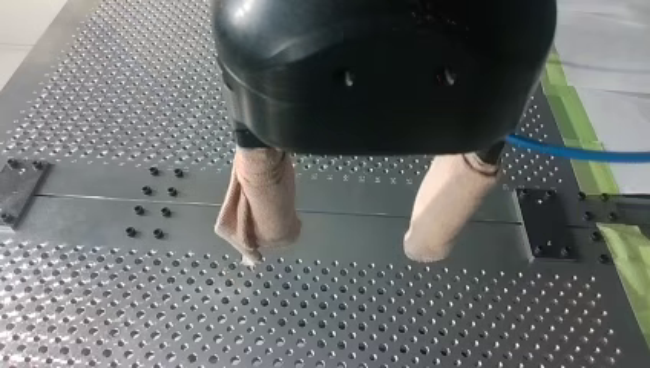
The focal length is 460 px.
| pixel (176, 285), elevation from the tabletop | 0.0 in. |
